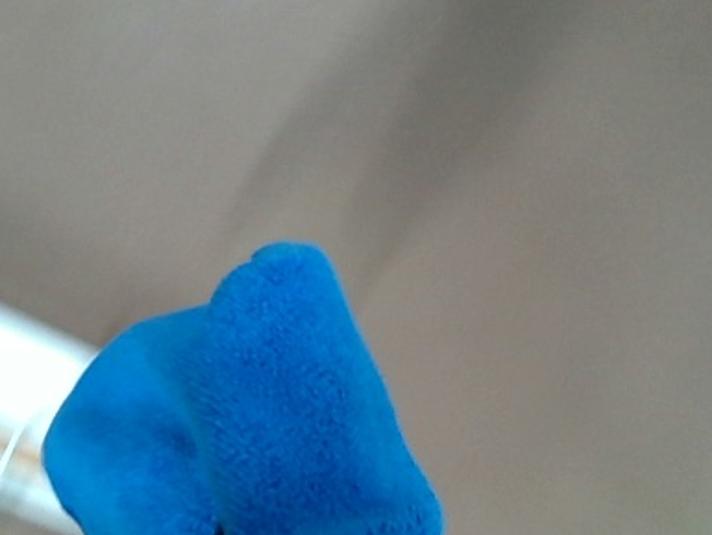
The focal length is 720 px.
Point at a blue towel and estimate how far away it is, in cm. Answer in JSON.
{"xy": [239, 411], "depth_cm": 14.9}
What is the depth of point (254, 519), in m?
0.146
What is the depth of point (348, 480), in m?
0.150
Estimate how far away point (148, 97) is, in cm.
44.3
